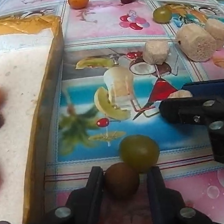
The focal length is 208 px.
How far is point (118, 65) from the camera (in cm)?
19.7
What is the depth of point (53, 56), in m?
0.15
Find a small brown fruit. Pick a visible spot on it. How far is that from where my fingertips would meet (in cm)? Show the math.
Where the fingertips would meet: pixel (123, 173), depth ≈ 13.1 cm
Small brown fruit: pixel (121, 179), depth ≈ 11.0 cm
Forward = object depth − fingertip depth = 11.0 − 13.1 = -2.1 cm
Right of the fingertips ≈ -0.1 cm
Down from the fingertips ≈ -0.2 cm
Distance = √(forward² + right² + down²) = √((-2.1)² + (-0.1)² + (-0.2)²) = 2.1 cm
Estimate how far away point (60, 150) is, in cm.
14.2
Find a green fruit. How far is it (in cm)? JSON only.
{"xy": [139, 153], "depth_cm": 12.2}
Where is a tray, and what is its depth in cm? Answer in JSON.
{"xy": [47, 96], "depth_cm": 13.5}
